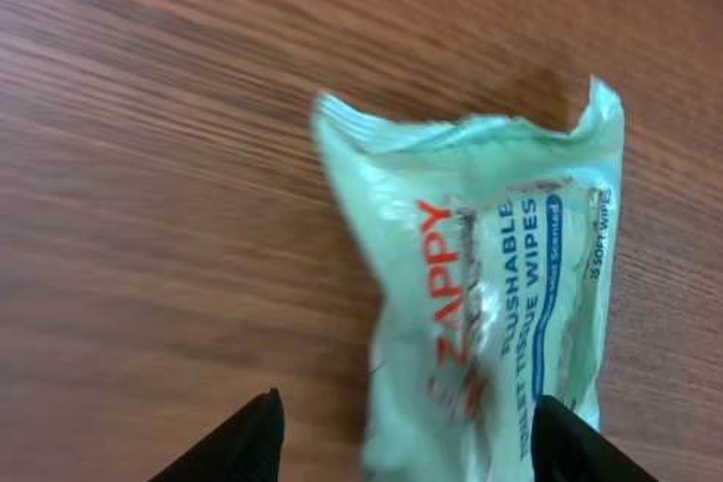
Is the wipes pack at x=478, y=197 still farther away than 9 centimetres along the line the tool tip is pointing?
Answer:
no
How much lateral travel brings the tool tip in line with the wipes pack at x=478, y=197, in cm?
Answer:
1.7 centimetres right
